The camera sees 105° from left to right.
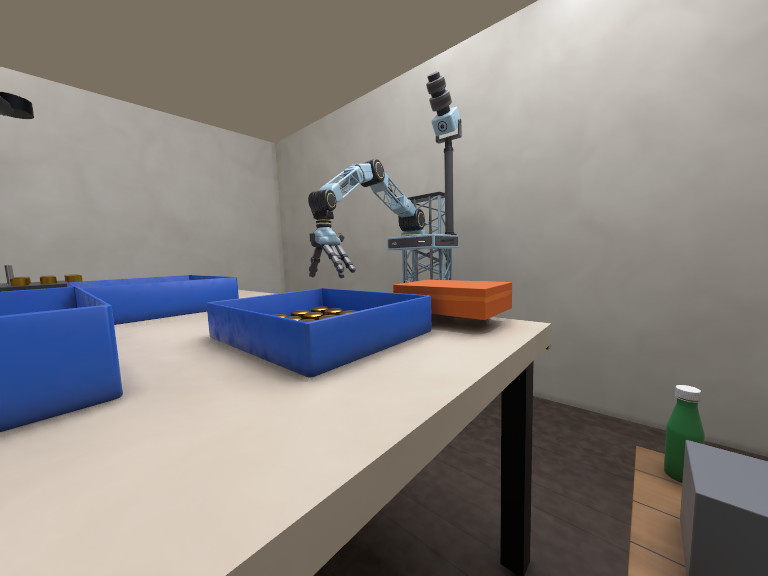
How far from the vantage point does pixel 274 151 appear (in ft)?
12.419

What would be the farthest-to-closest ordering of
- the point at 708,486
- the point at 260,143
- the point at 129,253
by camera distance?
the point at 260,143
the point at 129,253
the point at 708,486

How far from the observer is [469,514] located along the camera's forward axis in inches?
43.94

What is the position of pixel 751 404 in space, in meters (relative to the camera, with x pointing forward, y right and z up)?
(1.379, 1.697, -0.538)

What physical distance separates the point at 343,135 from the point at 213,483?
10.451ft

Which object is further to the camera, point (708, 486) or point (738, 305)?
point (738, 305)

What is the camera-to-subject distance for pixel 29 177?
7.567ft

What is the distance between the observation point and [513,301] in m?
2.040

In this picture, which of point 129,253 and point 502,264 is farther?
point 129,253

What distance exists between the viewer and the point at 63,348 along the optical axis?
0.421 meters

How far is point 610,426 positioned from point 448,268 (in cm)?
125.5

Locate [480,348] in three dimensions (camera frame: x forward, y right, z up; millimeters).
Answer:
(658, 213, -133)

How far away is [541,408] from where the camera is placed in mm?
1852

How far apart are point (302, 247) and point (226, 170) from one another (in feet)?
3.857

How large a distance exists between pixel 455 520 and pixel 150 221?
3.423 m

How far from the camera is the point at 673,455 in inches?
22.57

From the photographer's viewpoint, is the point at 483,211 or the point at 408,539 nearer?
the point at 408,539

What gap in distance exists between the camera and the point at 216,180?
329.6 cm

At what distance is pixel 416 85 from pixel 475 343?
2410 mm

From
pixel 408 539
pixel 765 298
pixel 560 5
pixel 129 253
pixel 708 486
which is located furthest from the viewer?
pixel 129 253

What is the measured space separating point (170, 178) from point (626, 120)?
3693mm

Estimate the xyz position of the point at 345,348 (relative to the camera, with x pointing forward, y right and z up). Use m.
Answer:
(0.579, -0.075, -0.117)

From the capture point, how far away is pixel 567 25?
5.546ft
